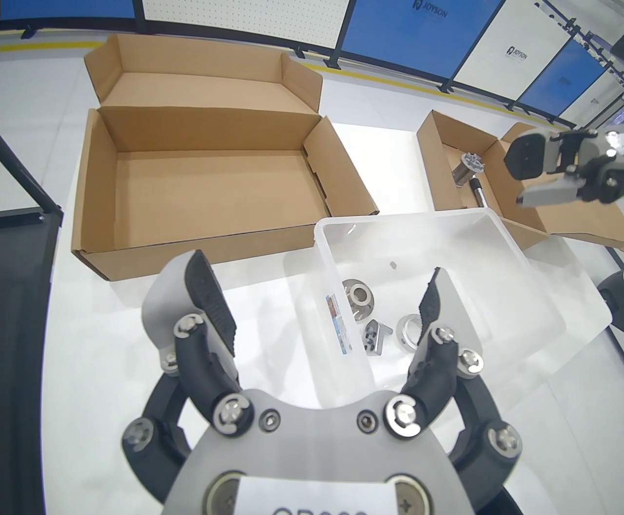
viewer distance to the spot at (95,459) - 18.1 centimetres
the white desk at (107,331) range from camera - 23.0 centimetres
estimated 3D distance, the spot at (114,49) to the flanged hub at (358,295) - 54.2 centimetres
the little angled bracket at (375,334) depth (from camera) - 28.9 centimetres
measured depth of the flanged hub at (358,295) - 30.9 centimetres
depth at the spot at (297,196) - 37.8 centimetres
